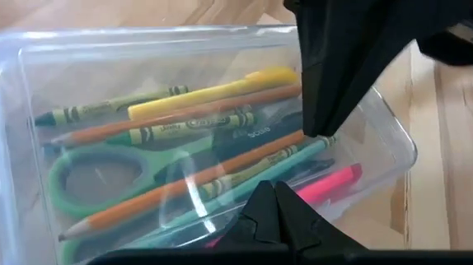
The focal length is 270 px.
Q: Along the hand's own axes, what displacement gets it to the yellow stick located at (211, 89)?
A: left 1.7 in, up 1.1 in and forward 4.8 in
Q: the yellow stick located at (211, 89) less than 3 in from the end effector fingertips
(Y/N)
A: N
